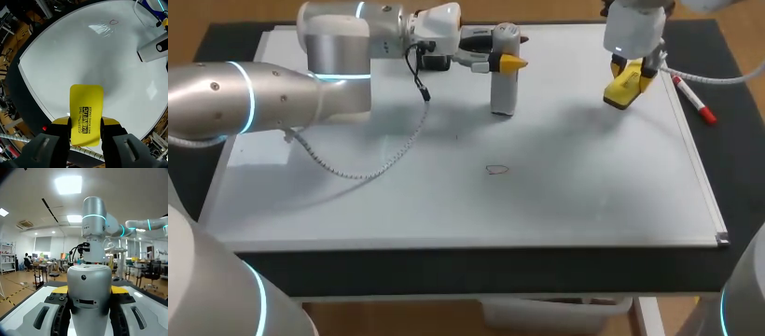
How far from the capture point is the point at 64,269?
420.0 cm

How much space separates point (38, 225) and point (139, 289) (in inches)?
179.58

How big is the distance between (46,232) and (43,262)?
3204 millimetres

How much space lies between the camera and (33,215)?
2.365 m

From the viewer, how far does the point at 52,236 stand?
15.716ft

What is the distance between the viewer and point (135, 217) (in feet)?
7.384

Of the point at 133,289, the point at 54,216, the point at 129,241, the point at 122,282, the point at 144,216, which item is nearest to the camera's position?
the point at 133,289

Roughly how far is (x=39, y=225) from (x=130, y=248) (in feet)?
19.718

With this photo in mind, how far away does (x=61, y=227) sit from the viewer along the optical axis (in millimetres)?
3714

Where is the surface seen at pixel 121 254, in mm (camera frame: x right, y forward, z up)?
(1116, 1987, -62)

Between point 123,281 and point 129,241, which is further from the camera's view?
point 129,241

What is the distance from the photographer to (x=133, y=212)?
2.019 m

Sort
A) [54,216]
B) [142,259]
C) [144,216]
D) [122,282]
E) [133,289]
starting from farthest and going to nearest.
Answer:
[142,259]
[54,216]
[144,216]
[122,282]
[133,289]

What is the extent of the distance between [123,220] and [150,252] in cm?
342.8

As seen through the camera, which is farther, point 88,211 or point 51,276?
point 51,276

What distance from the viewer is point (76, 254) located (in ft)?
16.139

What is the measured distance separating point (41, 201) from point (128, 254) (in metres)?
5.609

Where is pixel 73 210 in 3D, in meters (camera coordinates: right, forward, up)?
(-0.425, 2.417, 1.543)

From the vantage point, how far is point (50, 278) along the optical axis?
2775mm

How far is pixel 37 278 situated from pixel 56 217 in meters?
2.631

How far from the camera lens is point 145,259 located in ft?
10.849

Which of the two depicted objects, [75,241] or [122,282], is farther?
[75,241]

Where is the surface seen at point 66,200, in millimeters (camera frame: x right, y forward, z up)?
(-584, 1838, 1586)
